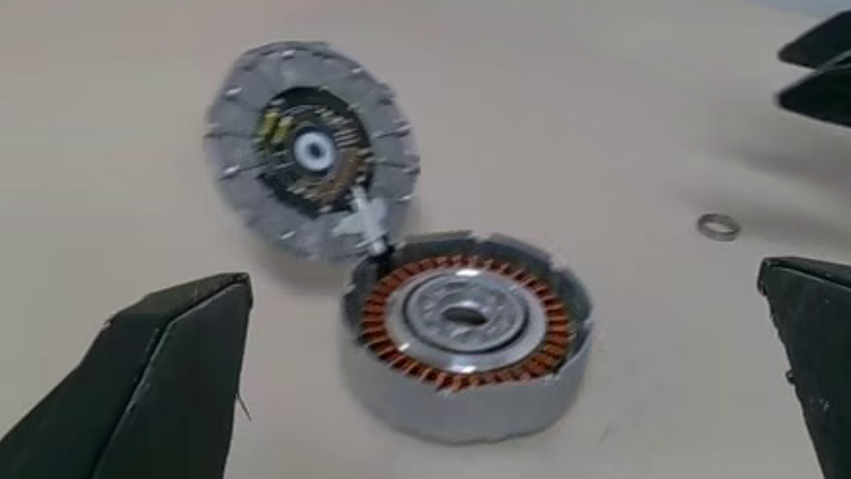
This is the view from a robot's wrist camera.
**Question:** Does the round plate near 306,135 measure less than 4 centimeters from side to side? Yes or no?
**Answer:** No

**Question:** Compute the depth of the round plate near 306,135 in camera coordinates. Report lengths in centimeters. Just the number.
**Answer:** 28.5

